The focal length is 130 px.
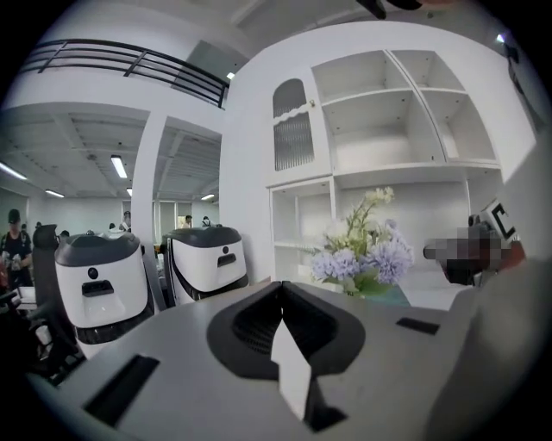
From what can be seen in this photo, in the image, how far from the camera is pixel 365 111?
0.41 metres

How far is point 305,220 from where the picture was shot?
2.632 ft

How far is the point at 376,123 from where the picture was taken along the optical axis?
1.534 ft

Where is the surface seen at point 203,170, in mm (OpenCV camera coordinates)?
(-1886, -1253, 2889)

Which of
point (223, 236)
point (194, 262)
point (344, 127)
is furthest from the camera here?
point (223, 236)

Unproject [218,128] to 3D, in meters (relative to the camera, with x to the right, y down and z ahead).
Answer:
(-0.809, -1.241, 1.465)

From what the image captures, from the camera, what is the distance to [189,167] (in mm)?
2607

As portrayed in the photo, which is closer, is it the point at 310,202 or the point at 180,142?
the point at 310,202

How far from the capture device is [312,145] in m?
0.45

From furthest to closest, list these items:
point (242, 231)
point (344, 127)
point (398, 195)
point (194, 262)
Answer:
1. point (242, 231)
2. point (194, 262)
3. point (344, 127)
4. point (398, 195)

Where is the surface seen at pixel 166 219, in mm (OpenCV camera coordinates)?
(-4653, -27, 4423)

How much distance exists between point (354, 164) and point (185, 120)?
70.62 inches

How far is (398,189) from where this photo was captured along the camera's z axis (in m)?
0.49

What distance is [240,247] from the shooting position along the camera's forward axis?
3.261 feet

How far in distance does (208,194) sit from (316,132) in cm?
492.2

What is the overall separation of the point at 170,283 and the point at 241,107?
6.369 feet

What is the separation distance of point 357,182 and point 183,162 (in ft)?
10.44

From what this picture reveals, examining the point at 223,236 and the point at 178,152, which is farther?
the point at 178,152

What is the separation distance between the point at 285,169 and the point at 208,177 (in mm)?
3684

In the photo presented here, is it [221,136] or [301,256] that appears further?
[221,136]

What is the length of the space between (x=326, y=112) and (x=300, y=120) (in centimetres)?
12.7

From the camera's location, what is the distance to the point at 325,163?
428mm

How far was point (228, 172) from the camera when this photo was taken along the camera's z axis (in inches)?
54.11
